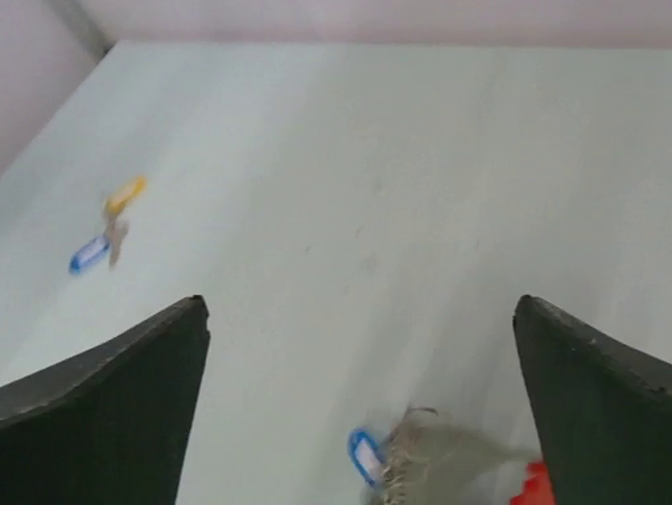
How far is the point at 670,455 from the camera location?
2.93 inches

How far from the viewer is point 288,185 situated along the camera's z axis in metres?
0.551

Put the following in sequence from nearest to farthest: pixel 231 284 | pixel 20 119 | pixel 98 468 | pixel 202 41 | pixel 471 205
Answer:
pixel 98 468, pixel 471 205, pixel 231 284, pixel 202 41, pixel 20 119

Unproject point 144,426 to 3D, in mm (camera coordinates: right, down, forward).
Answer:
(-36, 33, 109)

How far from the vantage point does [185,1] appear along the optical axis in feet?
2.390

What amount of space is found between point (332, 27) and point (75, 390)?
63.4 centimetres

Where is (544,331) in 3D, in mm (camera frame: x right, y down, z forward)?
(47, 18, 126)

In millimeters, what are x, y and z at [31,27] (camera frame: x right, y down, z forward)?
(-425, -315, 803)

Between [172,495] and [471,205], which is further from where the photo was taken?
[471,205]

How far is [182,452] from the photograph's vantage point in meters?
0.133

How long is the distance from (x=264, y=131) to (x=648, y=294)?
1.333 ft

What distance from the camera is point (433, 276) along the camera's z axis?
1.431 ft

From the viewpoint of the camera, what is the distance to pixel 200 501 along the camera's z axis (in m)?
0.400

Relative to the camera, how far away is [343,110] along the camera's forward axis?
58.6 centimetres

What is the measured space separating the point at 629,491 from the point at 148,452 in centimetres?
8.5

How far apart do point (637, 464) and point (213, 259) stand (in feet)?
1.552

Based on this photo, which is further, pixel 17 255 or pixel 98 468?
pixel 17 255

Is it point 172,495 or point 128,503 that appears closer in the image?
point 128,503

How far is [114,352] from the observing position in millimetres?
104

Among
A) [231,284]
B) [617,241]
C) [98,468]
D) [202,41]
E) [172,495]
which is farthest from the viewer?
[202,41]

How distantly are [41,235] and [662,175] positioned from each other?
0.617 m

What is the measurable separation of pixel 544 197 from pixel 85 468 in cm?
41.5

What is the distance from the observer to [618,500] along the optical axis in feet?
0.296
